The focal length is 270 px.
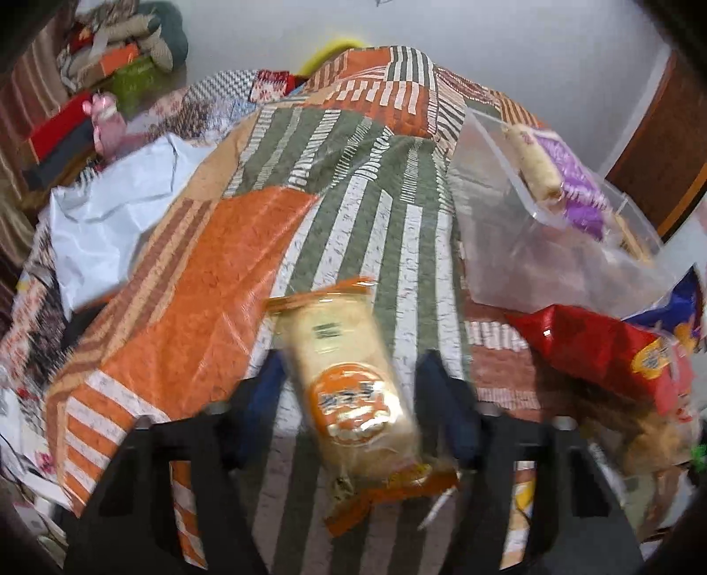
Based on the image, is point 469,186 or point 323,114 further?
point 323,114

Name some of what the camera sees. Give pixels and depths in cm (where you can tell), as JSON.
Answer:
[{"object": "patchwork quilt", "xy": [199, 283], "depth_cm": 17.0}, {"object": "bin", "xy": [530, 239], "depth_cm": 10.5}, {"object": "pale plastic bag", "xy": [110, 217]}, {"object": "long wafer pack", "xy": [530, 164], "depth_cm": 11.1}]

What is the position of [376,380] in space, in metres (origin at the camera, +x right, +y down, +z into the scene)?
(0.008, 0.033, 0.092)

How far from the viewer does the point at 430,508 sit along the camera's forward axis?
8.1 centimetres

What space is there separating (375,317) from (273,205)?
11.3 centimetres

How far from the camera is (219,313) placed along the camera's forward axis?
0.126 metres

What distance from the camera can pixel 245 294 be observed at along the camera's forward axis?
0.129 metres

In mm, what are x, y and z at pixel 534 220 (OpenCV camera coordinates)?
(77, -28, 95)

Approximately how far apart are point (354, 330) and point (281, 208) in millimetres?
120

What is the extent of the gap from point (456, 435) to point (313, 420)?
0.161ft

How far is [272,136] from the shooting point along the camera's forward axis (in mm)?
231

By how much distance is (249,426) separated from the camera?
0.070 m

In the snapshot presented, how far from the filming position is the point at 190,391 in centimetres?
10.3

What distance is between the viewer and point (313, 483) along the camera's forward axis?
0.294 feet

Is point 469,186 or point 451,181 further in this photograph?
point 451,181

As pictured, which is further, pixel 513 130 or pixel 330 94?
pixel 330 94

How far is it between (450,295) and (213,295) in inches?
5.94

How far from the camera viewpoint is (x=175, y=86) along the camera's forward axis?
3.053 feet
